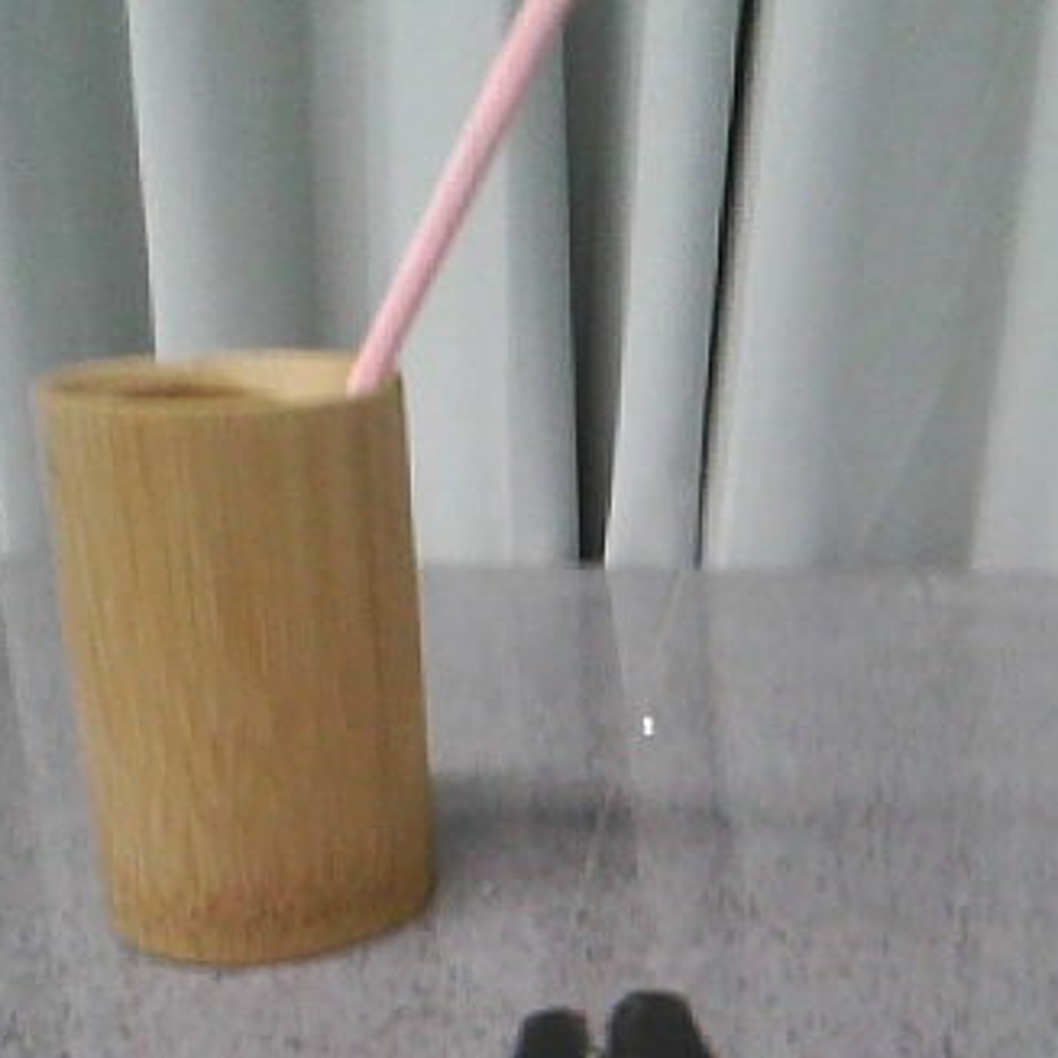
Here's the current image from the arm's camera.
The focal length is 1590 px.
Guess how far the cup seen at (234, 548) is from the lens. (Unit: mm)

Close to 322 millimeters.

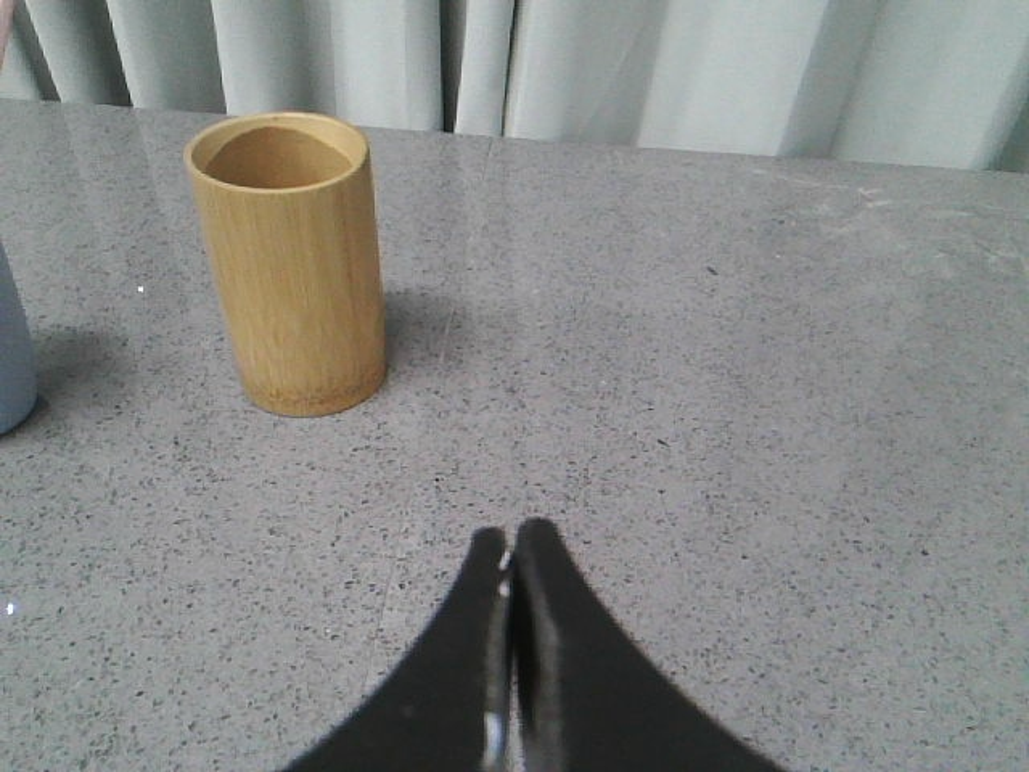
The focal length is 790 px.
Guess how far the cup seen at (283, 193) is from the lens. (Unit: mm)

Close to 322 millimeters.

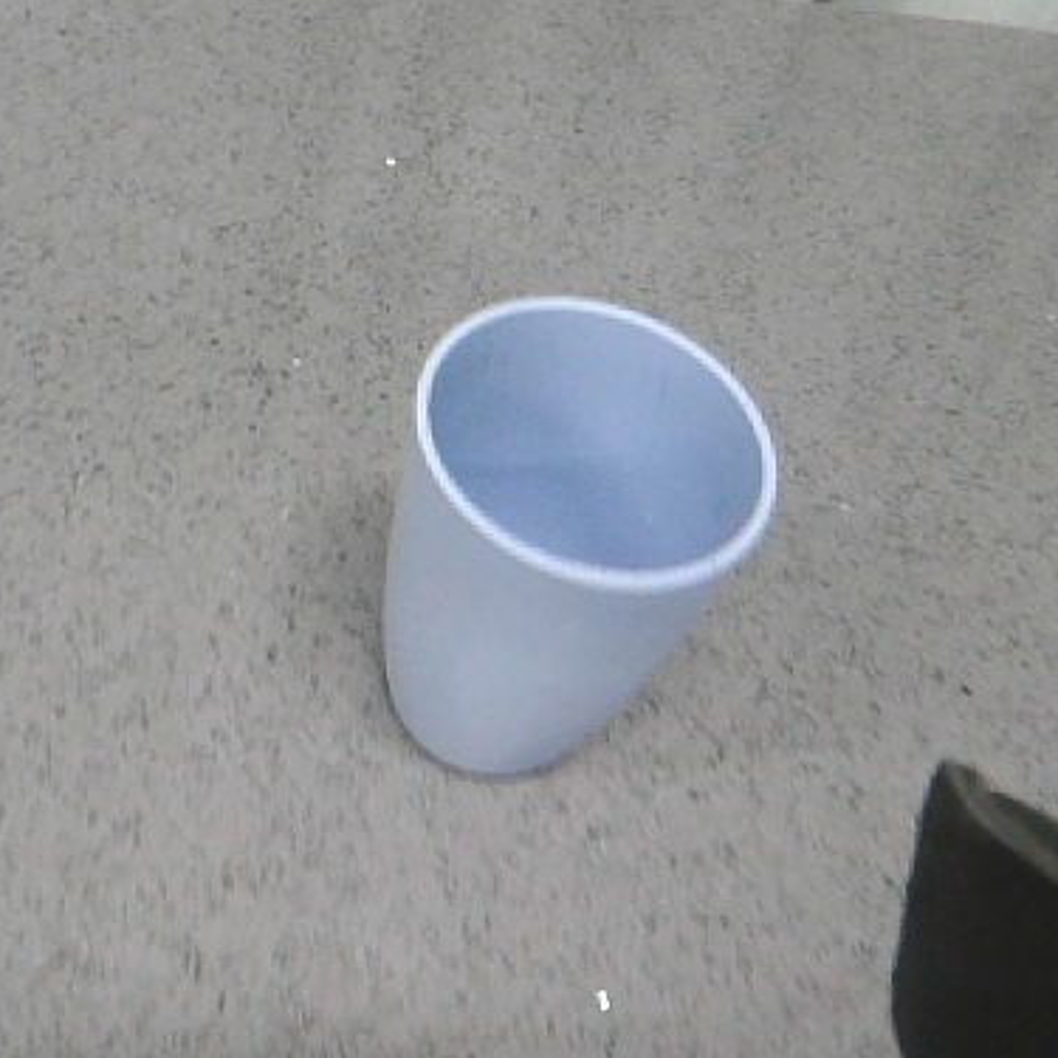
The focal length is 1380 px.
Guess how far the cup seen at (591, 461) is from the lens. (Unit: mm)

Close to 341 millimeters.

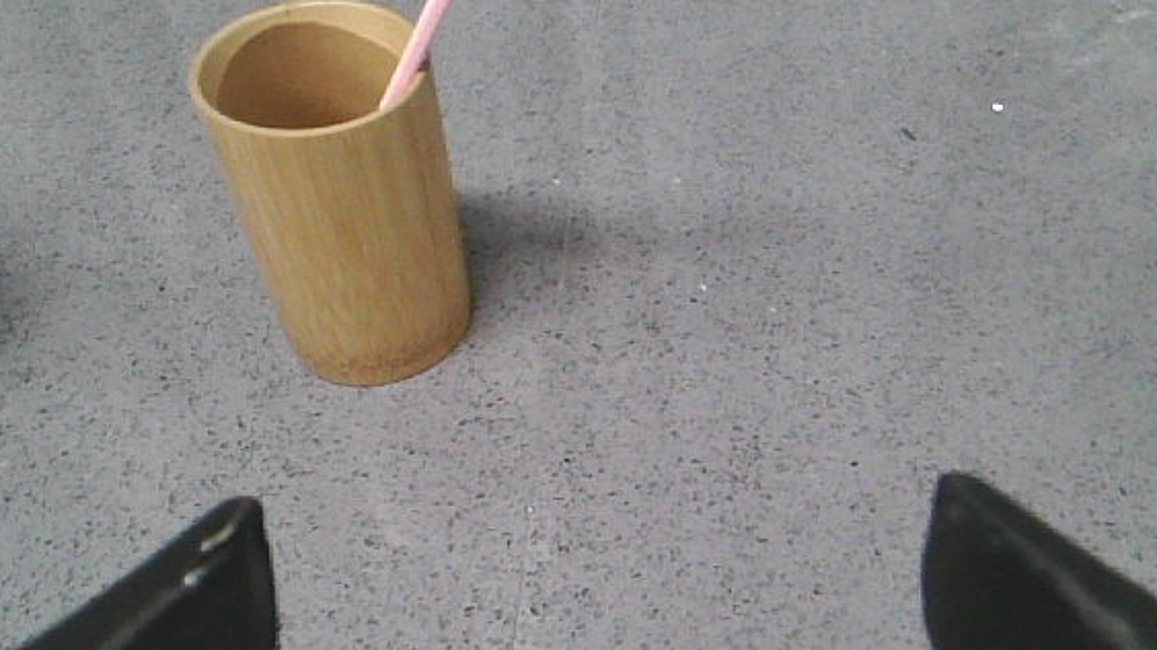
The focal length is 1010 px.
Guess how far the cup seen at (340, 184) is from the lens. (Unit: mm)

Close to 328 millimeters.

